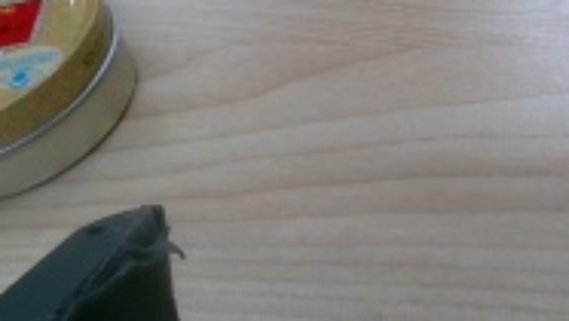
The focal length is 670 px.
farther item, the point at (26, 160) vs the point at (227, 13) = The point at (227, 13).
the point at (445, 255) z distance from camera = 0.129 m.
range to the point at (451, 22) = 0.175 m.
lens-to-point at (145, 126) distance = 0.176 m.
